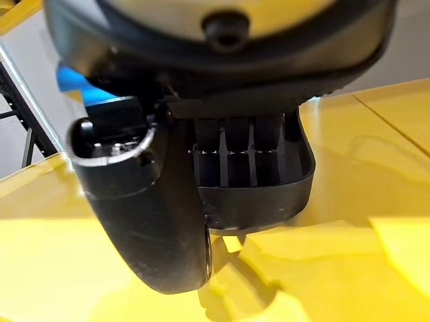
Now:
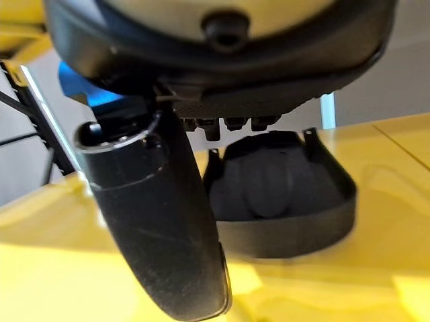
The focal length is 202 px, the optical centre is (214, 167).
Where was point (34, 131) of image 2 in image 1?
[10, 110]
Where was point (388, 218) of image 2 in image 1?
[358, 173]
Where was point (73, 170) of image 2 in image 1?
[55, 151]
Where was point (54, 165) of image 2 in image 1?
[33, 145]
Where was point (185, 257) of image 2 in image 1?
on the gripper
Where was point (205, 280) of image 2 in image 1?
moved
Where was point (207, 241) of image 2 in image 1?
on the gripper
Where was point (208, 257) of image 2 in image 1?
on the gripper
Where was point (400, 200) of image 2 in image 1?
[371, 158]
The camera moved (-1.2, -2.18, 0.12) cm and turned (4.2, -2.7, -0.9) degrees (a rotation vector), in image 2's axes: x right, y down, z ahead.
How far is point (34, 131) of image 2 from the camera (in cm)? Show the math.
In image 1: (10, 110)
Lens distortion: small
Without the rotation = (10, 110) rotated by (-4.2, 2.7, 0.9) degrees = (32, 125)
Disparity in y = 125 - 131 = -6 px, too small to triangulate
Depth by eye ~ 71.4 cm
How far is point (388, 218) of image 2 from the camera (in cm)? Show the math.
In image 1: (358, 173)
Lens distortion: small
Without the rotation = (358, 173) rotated by (-4.2, 2.7, 0.9) degrees = (373, 191)
Disparity in y = 191 - 218 = -27 px
Pixels from centre = 191 - 167 = 24 px
Depth = (focal length * move down - pixels from centre * move ahead) / disparity = (202 * (-2.18) - 24 * 0.12) / (-27) = (-440.36 - 2.88) / (-27) = -443.24 / (-27) = 16.4 cm
